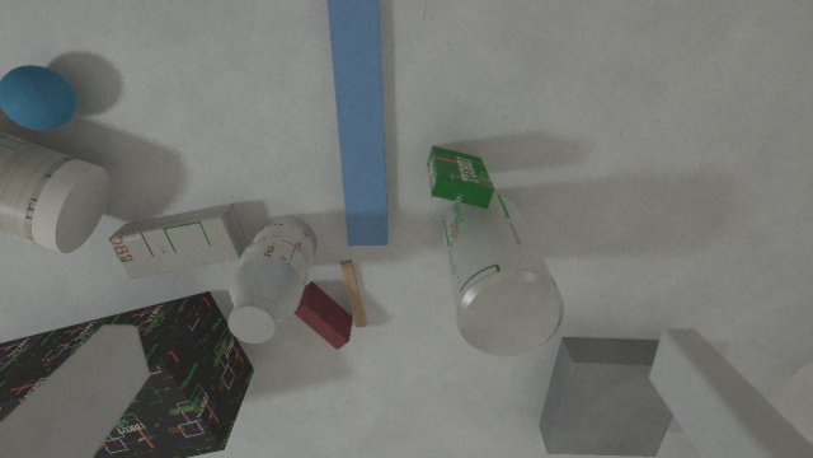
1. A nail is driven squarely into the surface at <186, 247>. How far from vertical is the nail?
0 deg
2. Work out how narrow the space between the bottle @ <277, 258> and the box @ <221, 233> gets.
0.8cm
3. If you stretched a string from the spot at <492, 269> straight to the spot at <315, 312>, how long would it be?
17.5cm
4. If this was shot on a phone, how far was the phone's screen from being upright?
62 deg
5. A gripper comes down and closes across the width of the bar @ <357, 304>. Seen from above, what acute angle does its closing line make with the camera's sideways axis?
8 deg
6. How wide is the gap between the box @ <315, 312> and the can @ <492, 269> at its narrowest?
11.3cm
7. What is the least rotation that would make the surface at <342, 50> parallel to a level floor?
0 deg
